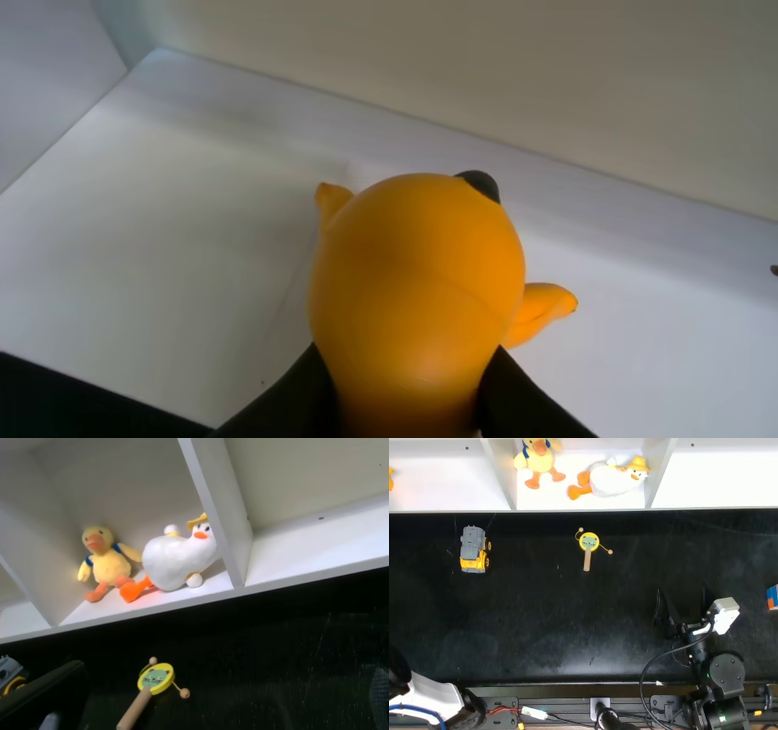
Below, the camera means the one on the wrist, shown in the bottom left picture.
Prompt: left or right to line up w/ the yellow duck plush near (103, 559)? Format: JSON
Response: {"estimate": "left"}

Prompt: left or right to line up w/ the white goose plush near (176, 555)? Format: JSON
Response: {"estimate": "left"}

